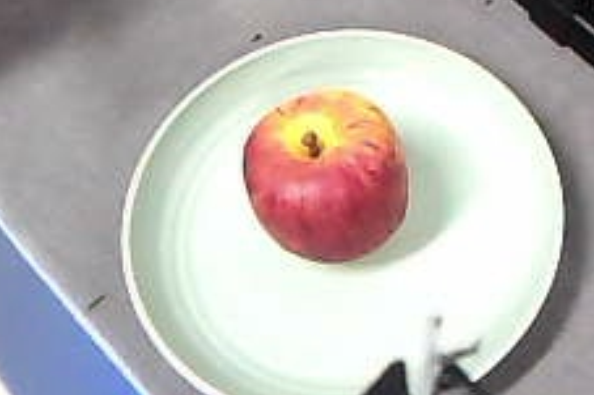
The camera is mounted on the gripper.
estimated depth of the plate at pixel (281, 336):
0.523 metres.
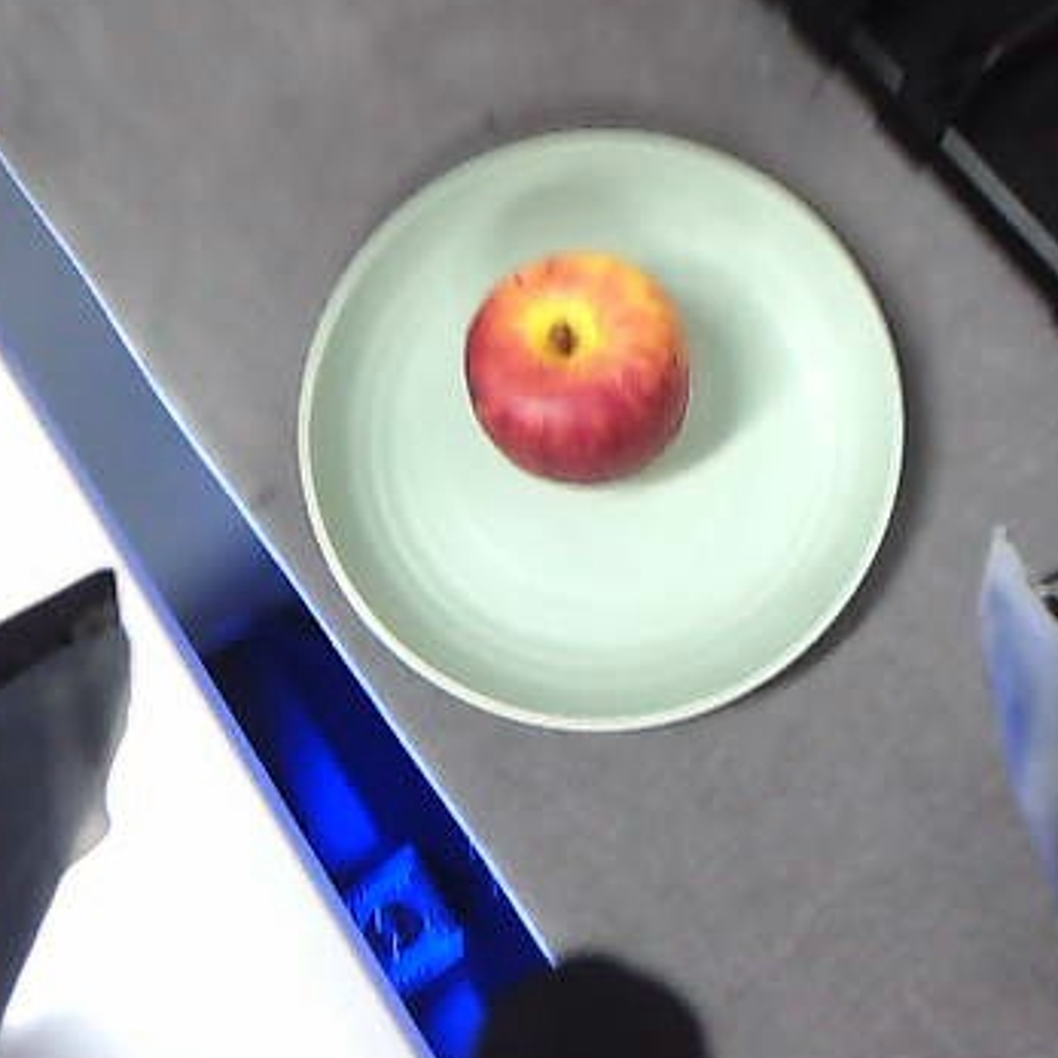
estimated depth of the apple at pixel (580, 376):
0.410 metres.
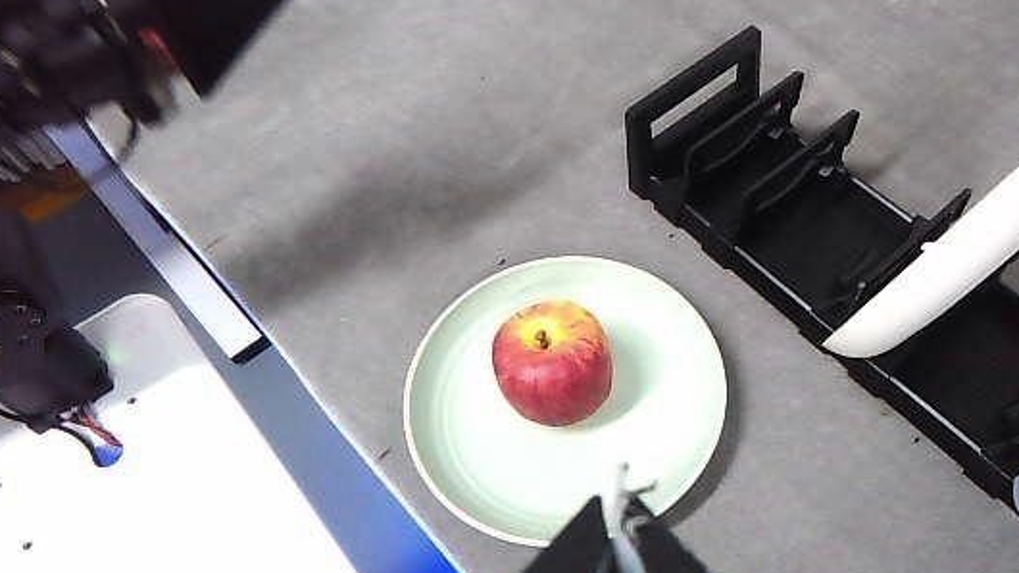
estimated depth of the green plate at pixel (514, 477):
0.527 metres.
